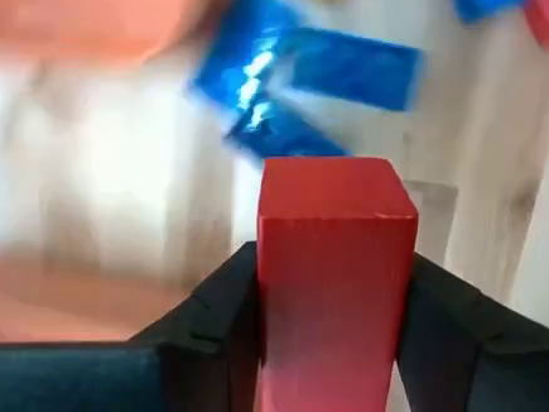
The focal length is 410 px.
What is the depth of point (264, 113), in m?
0.23
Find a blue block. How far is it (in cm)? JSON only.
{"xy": [352, 68], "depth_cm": 21.2}
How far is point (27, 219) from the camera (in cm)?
27.3
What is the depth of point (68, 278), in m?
0.27
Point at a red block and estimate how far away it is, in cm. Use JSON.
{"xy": [338, 216], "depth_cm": 7.4}
